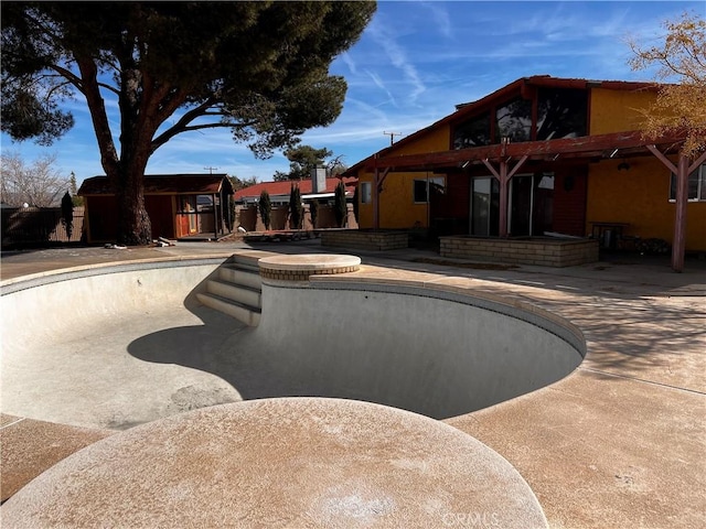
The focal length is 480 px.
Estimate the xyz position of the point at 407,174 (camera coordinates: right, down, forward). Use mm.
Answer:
(2112, -3478, 18469)

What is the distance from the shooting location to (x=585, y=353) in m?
4.32

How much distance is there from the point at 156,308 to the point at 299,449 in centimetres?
931

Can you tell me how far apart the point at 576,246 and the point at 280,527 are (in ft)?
32.2

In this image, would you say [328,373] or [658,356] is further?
[328,373]

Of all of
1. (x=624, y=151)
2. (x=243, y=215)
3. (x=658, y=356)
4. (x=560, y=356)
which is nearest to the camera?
(x=658, y=356)

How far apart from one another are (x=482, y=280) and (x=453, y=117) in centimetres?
951

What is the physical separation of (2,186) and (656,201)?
2092 inches

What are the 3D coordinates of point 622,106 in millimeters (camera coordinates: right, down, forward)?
(6647, -3901, 11766)

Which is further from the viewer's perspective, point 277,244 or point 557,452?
point 277,244

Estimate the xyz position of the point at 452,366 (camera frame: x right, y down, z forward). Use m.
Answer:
(1.31, 1.34, 6.27)

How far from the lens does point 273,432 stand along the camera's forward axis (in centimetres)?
238

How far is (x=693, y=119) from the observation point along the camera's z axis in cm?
632

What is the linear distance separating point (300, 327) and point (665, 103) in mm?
6597

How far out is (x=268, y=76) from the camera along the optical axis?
14.4 m

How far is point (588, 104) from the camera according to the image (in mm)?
12430

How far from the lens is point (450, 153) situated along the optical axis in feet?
40.7

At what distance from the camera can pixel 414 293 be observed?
729cm

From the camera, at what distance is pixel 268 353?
8109mm

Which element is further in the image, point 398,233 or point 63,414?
point 398,233

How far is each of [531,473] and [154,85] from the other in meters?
16.3

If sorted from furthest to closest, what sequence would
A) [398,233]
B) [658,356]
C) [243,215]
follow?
1. [243,215]
2. [398,233]
3. [658,356]

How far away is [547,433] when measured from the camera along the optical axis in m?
2.65
